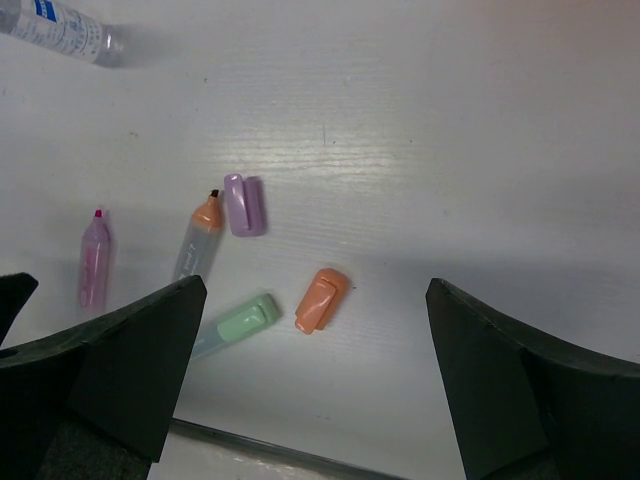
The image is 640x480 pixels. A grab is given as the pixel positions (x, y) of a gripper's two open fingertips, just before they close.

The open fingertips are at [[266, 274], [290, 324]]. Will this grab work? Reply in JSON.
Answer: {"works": false, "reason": "slips"}

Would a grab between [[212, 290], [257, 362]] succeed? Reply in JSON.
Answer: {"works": true}

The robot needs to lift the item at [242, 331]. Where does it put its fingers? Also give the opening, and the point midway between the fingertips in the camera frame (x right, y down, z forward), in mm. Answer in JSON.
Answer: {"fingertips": [[221, 300], [247, 350]], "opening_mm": 43, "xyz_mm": [-73, 68, 302]}

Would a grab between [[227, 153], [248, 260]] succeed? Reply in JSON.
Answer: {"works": true}

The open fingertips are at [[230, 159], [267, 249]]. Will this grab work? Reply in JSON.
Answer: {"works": true}

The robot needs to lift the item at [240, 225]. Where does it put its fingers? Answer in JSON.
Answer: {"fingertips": [[236, 152], [253, 259]]}

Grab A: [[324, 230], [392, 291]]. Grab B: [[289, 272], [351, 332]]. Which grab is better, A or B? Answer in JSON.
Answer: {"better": "B", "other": "misses"}

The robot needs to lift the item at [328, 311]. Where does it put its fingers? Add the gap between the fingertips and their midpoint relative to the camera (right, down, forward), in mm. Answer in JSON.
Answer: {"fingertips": [[295, 281], [348, 317]], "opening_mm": 46, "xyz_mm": [-5, 44, 279]}

